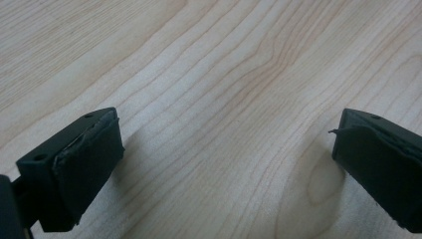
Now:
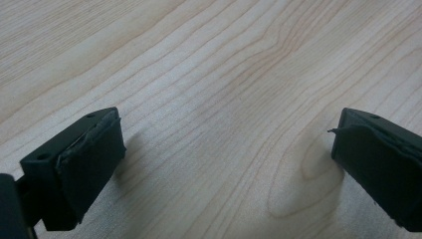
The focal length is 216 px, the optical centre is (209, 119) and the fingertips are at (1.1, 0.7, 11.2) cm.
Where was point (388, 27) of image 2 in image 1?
[383, 34]
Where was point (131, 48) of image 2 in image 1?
[119, 72]
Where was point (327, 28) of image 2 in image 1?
[322, 38]
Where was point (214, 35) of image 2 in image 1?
[206, 52]
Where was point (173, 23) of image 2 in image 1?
[162, 42]
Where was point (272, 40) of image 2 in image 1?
[266, 55]
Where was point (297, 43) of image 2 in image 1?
[292, 56]
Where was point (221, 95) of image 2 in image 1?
[218, 117]
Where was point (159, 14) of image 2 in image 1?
[147, 33]
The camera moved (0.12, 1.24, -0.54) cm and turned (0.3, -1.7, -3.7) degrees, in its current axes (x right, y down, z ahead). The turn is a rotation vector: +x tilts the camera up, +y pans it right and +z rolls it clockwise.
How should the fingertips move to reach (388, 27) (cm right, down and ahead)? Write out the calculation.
Same point in image 1: (383, 34)
Lens distortion: small
With the camera's turn undone = (383, 34) rotated by (-0.3, 1.7, 3.7) degrees = (399, 45)
Parallax in y = 45 − 27 = 18 px
Pixels from centre = 45 − 119 = -74 px
Depth = (focal length × move down − pixels from centre × move ahead) / parallax = (216 × 1.24 − (-74) × (-0.54)) / 18 = (267.84 − 39.96) / 18 = 227.88 / 18 = 12.7 cm
Right of the camera = (x − centre x) × depth / focal length = (388 − 209) × 12.7 / 216 = 10.5 cm
Down from the camera = (y − centre y) × depth / focal length = (27 − 119) × 12.7 / 216 = -5.4 cm
Offset = (right, down, depth) − fingertips = (10.5, -5.4, 12.7) − (1.1, 0.7, 11.2) = (9.4, -6.1, 1.5) cm
Between the fingers? no
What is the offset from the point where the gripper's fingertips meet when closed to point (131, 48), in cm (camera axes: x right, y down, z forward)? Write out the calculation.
Same point in image 1: (119, 72)
Lens distortion: small
With the camera's turn undone = (119, 72) rotated by (-0.3, 1.7, 3.7) degrees = (130, 68)
Parallax in y = 68 − 48 = 20 px
Pixels from centre = 68 − 119 = -51 px
Depth = (focal length × move down − pixels from centre × move ahead) / parallax = (216 × 1.24 − (-51) × (-0.54)) / 20 = (267.84 − 27.54) / 20 = 240.3 / 20 = 12.0 cm
Right of the camera = (x − centre x) × depth / focal length = (131 − 209) × 12.0 / 216 = -4.3 cm
Down from the camera = (y − centre y) × depth / focal length = (48 − 119) × 12.0 / 216 = -3.9 cm
Offset = (right, down, depth) − fingertips = (-4.3, -3.9, 12.0) − (1.1, 0.7, 11.2) = (-5.4, -4.6, 0.8) cm
Between the fingers? no
